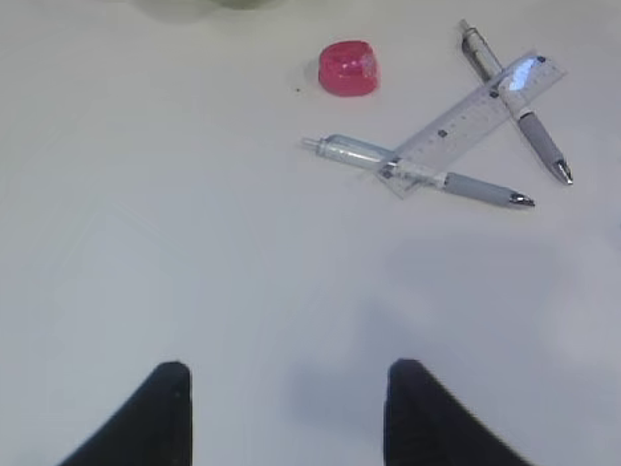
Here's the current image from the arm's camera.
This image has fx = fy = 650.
Pixel column 559, row 108 is how far from the camera?
a) 91.2 cm
b) 45.8 cm
Answer: b) 45.8 cm
the depth at pixel column 552, row 432?
a) 61.2 cm
b) 20.0 cm
c) 35.0 cm
Answer: c) 35.0 cm
how far away is pixel column 199, row 359 from the camera in this shot
a) 16.8 cm
b) 35.7 cm
Answer: b) 35.7 cm
What's the camera's distance to pixel column 279, row 122?
a) 63.5 cm
b) 44.1 cm
Answer: b) 44.1 cm
At what distance from the camera does pixel column 564, row 402 appear?
a) 11.4 cm
b) 20.2 cm
c) 63.2 cm
d) 35.7 cm
Answer: d) 35.7 cm
